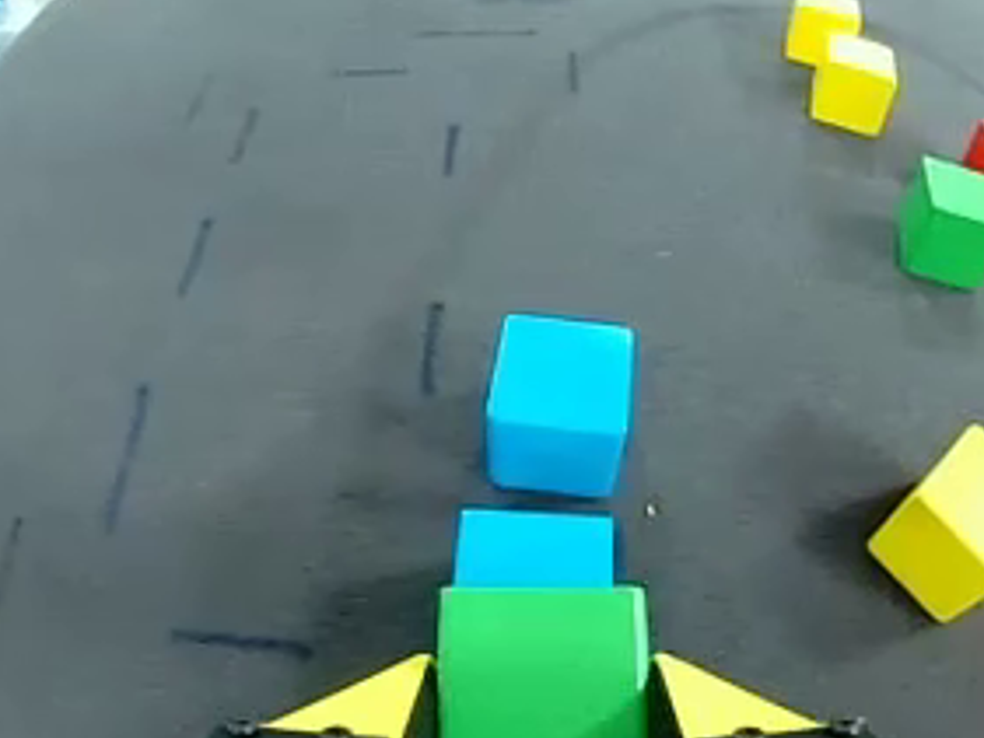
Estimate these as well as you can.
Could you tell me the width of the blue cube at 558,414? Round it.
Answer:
0.03 m
